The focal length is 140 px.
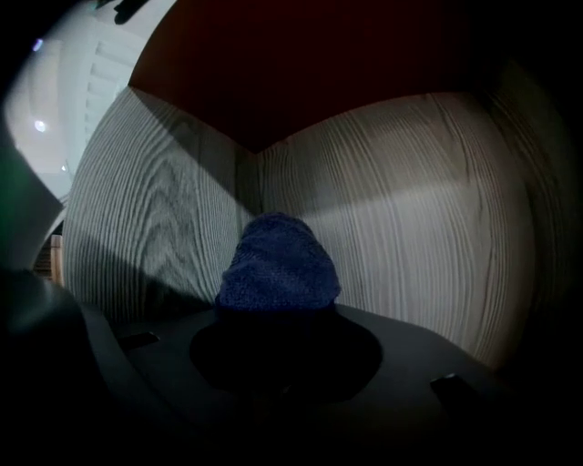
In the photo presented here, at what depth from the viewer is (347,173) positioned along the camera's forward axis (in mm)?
95

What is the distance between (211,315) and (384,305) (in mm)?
118

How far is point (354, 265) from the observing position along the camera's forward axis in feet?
0.300

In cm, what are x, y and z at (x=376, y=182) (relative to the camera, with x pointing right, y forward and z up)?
(6.0, 8.5, 3.4)

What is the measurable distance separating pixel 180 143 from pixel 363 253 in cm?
14.6

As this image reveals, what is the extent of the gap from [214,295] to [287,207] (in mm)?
90

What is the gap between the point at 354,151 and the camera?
0.303 feet

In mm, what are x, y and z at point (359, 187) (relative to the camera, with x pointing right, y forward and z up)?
(49, 91, 32)

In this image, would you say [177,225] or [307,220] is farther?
[307,220]

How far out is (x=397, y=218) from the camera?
78mm

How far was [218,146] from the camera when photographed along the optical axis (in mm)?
97

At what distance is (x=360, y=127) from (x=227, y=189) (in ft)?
0.390

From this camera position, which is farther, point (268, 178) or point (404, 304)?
point (268, 178)

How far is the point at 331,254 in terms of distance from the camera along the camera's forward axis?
101mm

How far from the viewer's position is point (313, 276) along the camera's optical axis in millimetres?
96

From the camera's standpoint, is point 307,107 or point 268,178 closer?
point 307,107

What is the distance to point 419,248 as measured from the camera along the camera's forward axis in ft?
0.229
